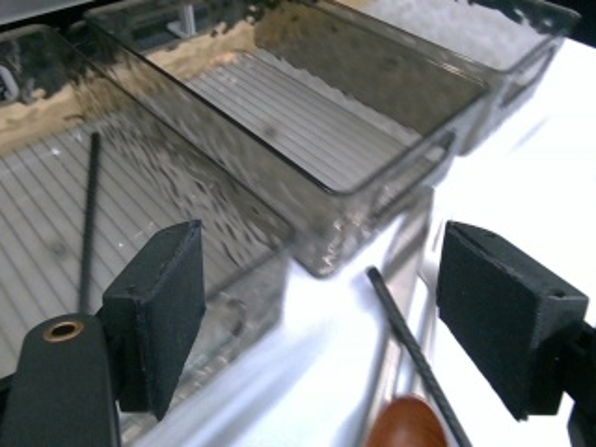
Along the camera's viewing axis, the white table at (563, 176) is 331 mm out.
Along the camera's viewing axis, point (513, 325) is 75 mm out.
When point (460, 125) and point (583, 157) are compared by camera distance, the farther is point (583, 157).
